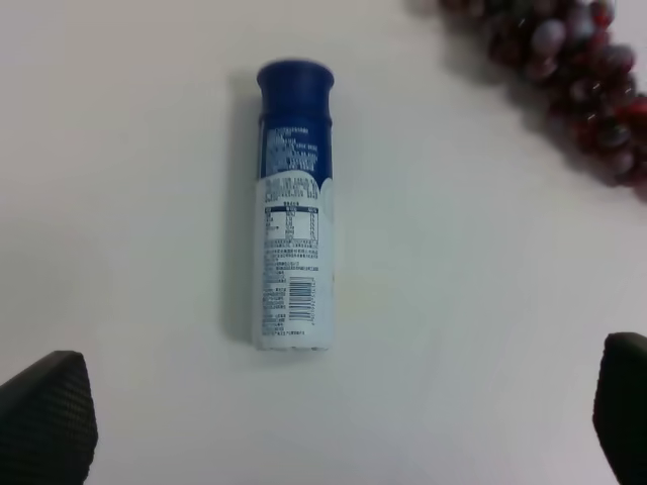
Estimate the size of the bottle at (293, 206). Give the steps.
Physical span ≈ 16.8 cm
Endpoints: (293, 61), (293, 349)
Span in the image = 349 − 61 = 288 px
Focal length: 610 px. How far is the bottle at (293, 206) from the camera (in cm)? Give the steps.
Distance = focal length × physical span / span in the image = 610 × 16.8 / 288 = 35.6 cm
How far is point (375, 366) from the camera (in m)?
0.39
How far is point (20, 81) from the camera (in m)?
0.40
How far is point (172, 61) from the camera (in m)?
0.41
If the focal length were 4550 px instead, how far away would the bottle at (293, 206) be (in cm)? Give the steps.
Distance = focal length × physical span / span in the image = 4550 × 16.8 / 288 = 265.4 cm
